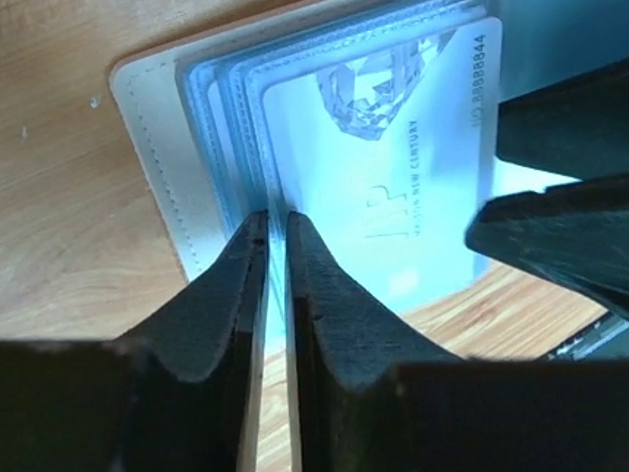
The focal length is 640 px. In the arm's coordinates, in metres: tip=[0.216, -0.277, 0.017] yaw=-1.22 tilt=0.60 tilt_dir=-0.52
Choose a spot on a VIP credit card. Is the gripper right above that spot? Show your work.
VIP credit card: at (380, 123)
Spot straight below the gripper: (253, 197)
Offset right in the image ≈ 0.023 m
Offset up in the image ≈ 0.023 m
Image right, in the arm's axes = (cos(yaw), sin(yaw)) = (cos(-1.22), sin(-1.22)) = (0.344, -0.939)
Image up, in the arm's axes = (-sin(yaw), cos(yaw)) = (0.939, 0.344)
Move = offset right · image right + offset up · image up = 0.023 · (0.344, -0.939) + 0.023 · (0.939, 0.344) = (0.030, -0.014) m
Goal = tip + move = (0.216, -0.277) + (0.030, -0.014) = (0.246, -0.291) m
Distance to move = √(0.030² + (-0.014)²) = 0.033 m
Lined up (within 0.02 m)? 0.033 ≥ 0.02, so no
